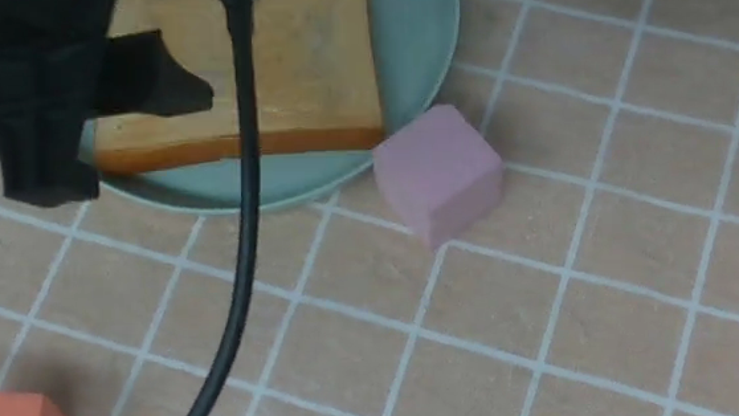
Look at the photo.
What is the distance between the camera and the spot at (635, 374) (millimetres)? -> Approximately 440 millimetres.
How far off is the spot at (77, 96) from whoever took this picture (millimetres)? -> About 338 millimetres from the camera.
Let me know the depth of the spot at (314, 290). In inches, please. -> Around 18.3 inches.
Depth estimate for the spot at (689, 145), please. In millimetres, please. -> The camera is 484 millimetres from the spot at (689, 145).
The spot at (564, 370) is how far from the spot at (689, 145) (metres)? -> They're about 0.110 metres apart.
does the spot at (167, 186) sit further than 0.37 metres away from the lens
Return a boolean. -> True
